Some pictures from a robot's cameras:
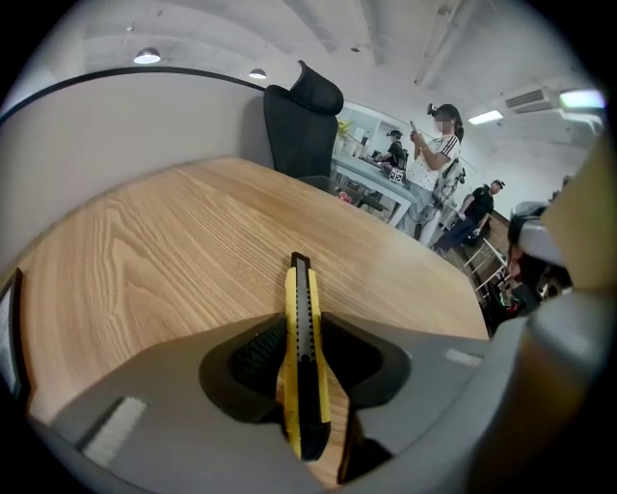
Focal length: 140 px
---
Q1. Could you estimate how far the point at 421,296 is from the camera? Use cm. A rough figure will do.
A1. 18

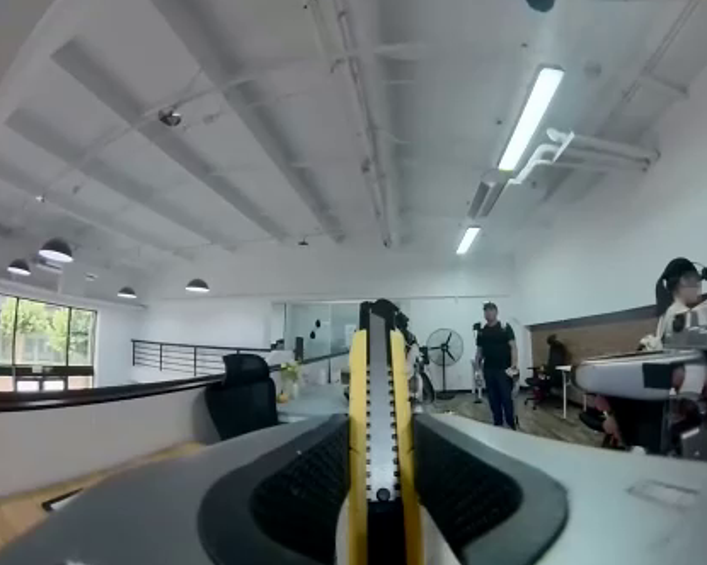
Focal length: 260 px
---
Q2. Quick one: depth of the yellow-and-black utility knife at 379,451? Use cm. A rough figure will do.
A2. 10

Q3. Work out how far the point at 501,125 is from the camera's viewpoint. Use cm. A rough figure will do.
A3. 236

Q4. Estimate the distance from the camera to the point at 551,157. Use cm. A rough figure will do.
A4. 188

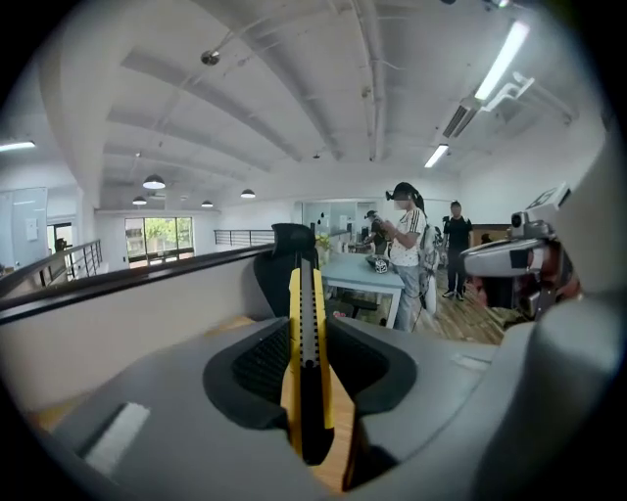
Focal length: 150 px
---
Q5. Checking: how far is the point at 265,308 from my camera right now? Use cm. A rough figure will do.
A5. 81

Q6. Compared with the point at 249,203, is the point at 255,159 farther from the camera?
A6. nope

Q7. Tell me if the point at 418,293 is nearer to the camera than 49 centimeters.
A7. nope

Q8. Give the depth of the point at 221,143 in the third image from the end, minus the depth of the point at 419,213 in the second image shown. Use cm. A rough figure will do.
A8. -434

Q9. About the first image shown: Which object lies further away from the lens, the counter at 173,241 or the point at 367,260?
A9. point at 367,260

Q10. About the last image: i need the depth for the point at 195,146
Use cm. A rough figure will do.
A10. 311

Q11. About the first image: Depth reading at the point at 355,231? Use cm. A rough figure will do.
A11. 26

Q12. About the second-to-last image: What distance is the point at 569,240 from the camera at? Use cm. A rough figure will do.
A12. 335

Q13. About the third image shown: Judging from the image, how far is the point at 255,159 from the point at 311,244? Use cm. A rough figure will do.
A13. 558

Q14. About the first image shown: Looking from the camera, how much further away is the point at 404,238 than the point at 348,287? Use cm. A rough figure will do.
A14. 13

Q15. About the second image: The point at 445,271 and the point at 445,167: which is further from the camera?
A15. point at 445,271

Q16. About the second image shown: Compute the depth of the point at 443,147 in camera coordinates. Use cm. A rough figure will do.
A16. 291

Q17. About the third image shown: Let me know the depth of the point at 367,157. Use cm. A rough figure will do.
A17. 446

